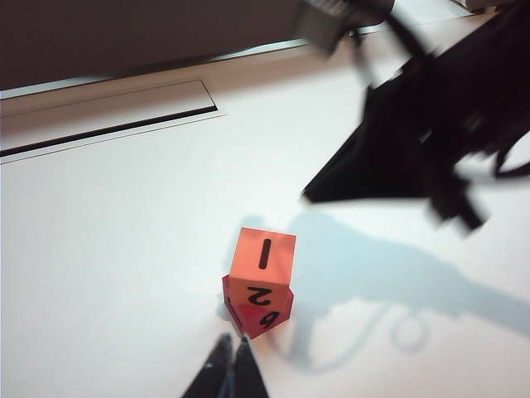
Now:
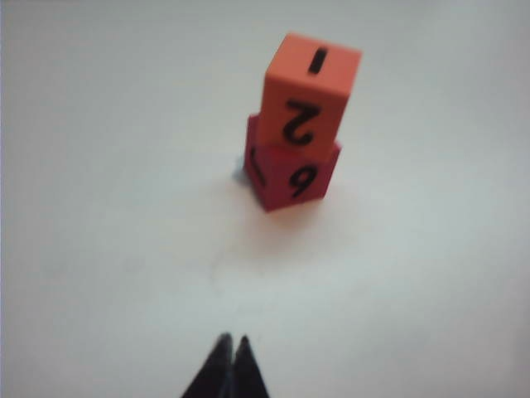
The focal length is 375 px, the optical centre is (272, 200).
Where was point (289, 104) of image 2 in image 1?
[249, 288]
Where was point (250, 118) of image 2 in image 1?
[223, 277]
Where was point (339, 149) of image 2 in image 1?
[292, 295]
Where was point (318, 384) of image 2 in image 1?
out of view
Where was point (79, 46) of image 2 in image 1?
[75, 202]
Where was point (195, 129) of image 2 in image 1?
[182, 272]
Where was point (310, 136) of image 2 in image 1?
[268, 301]
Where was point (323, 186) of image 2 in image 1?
[286, 315]
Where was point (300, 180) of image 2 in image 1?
[267, 319]
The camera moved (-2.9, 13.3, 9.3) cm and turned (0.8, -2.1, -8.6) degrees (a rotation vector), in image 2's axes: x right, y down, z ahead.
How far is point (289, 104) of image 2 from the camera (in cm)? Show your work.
In image 1: (249, 288)
Lens distortion: small
With the camera's turn undone = (249, 288) rotated by (-0.8, 2.1, 8.6) degrees = (249, 290)
Shift in y = 290 − 104 = 186 px
Pixels from centre = 290 − 200 = 90 px
Depth = (focal length × move down − pixels from centre × move ahead) ÷ shift = (375 × 13.3 − 90 × 9.3) ÷ 186 = (4987.5 − 837) ÷ 186 = 4150.5 ÷ 186 = 22.3 cm
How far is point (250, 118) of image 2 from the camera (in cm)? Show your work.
In image 1: (223, 277)
Lens distortion: small
With the camera's turn undone = (223, 277) rotated by (-0.8, 2.1, 8.6) degrees = (225, 275)
Shift in y = 275 − 118 = 157 px
Pixels from centre = 275 − 200 = 75 px
Depth = (focal length × move down − pixels from centre × move ahead) ÷ shift = (375 × 13.3 − 75 × 9.3) ÷ 157 = (4987.5 − 697.5) ÷ 157 = 4290 ÷ 157 = 27.3 cm
